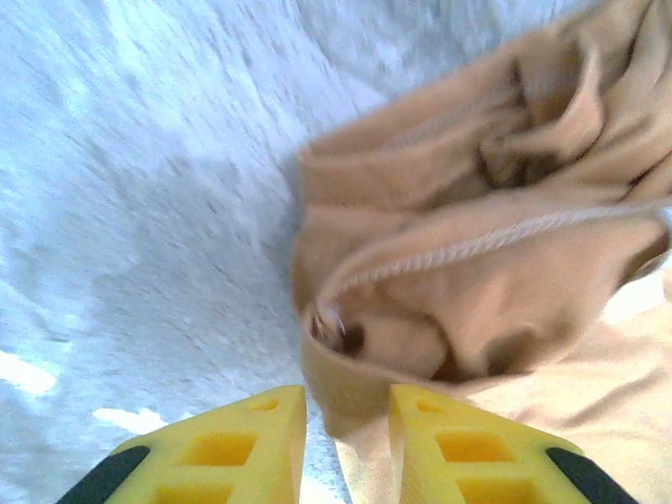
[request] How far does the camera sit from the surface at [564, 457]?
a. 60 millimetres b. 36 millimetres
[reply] a
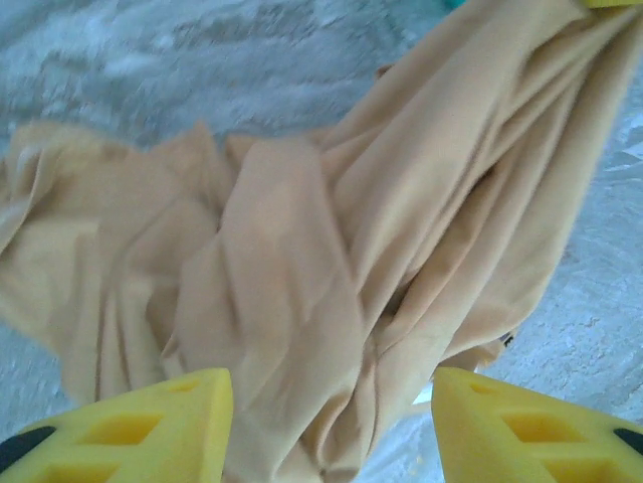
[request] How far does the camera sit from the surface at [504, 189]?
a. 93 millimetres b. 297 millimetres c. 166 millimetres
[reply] c
